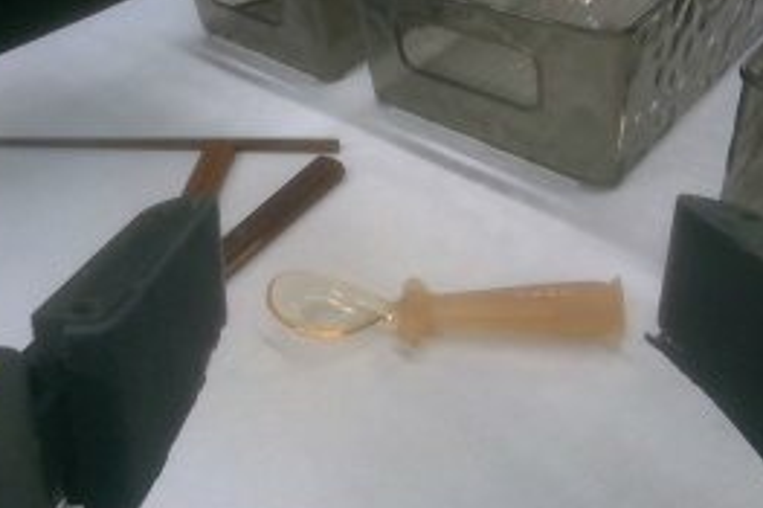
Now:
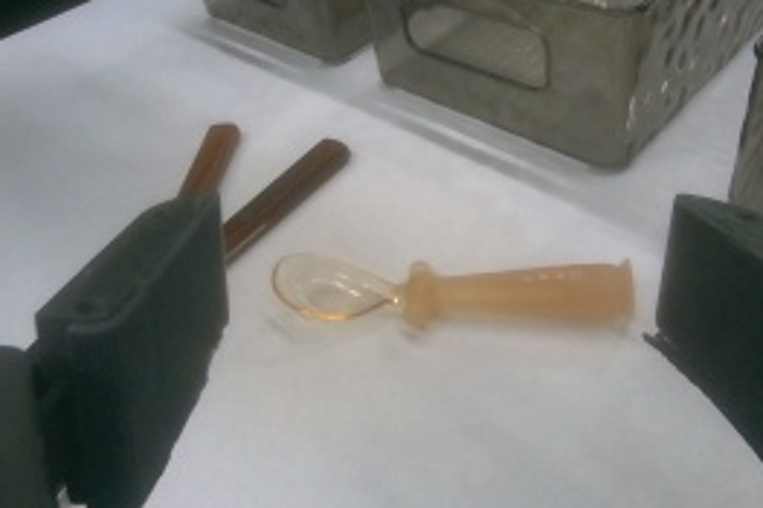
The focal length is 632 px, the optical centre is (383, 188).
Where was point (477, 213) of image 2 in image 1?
[470, 230]
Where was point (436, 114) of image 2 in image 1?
[430, 132]
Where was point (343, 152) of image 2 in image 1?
[338, 169]
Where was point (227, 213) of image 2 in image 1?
[224, 226]
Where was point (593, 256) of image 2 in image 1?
[584, 274]
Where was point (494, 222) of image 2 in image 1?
[487, 239]
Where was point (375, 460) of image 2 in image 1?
[369, 477]
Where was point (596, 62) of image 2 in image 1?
[586, 82]
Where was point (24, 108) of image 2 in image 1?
[20, 124]
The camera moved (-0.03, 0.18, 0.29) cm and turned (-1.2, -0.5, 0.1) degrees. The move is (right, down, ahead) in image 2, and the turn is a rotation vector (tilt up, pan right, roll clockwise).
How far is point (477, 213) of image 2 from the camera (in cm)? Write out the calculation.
Match in image 1: (470, 230)
Lens distortion: small
Without the rotation = (470, 230) rotated by (1.2, 0.5, -0.1) degrees = (476, 217)
Parallax in y = 217 - 213 = 4 px, too small to triangulate
Depth by eye ≈ 27.0 cm
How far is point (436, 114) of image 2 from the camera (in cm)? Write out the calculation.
Match in image 1: (430, 132)
Lens distortion: small
Without the rotation = (430, 132) rotated by (1.2, 0.5, -0.1) degrees = (436, 119)
Parallax in y = 119 - 114 = 5 px, too small to triangulate
Depth by eye ≈ 32.9 cm
